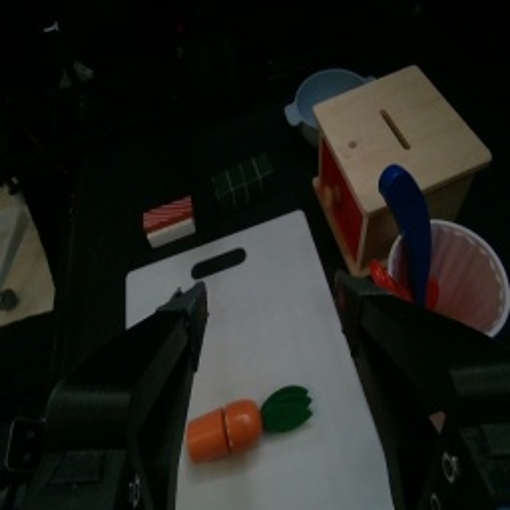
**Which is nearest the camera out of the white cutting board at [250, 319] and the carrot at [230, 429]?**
carrot

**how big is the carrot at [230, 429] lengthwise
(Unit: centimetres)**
13.3

